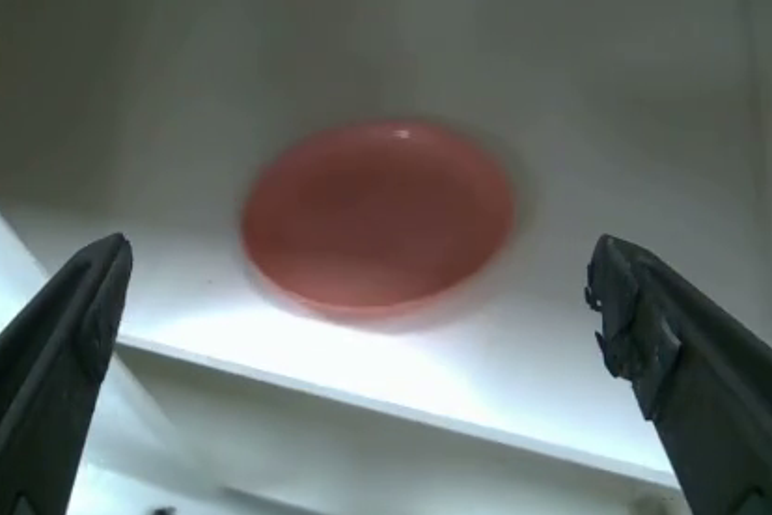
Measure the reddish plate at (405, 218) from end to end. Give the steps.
Real size ≈ 16.6 cm
Edges: (243, 218), (511, 218)
Apparent size = 511 − 243 = 268 px
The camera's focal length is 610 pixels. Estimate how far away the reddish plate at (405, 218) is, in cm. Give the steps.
Distance from the camera = focal length × real size / apparent size = 610 × 16.6 / 268 = 37.8 cm
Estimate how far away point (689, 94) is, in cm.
40.4
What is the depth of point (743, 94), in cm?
39.5
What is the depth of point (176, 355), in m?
0.372
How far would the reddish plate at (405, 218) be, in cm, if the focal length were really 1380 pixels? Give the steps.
Distance from the camera = focal length × real size / apparent size = 1380 × 16.6 / 268 = 85.5 cm
